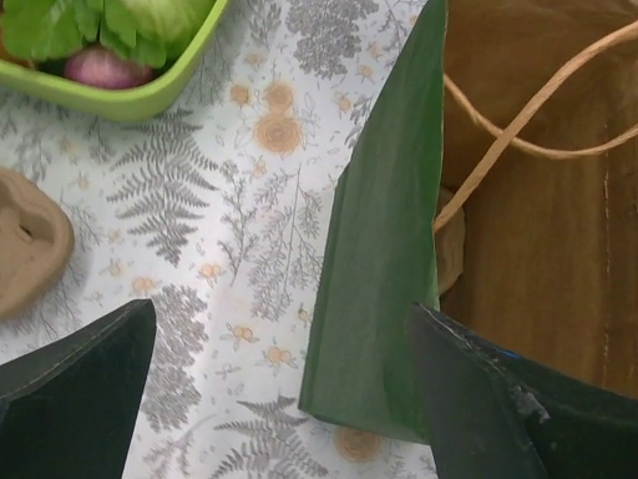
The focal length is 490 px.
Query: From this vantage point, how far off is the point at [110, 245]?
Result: 42.0 centimetres
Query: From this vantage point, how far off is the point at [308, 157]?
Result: 48.0 centimetres
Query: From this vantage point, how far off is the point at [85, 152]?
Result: 44.1 centimetres
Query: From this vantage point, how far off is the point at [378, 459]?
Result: 40.7 centimetres
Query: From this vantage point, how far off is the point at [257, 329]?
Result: 42.2 centimetres
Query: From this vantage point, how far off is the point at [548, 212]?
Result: 30.8 centimetres
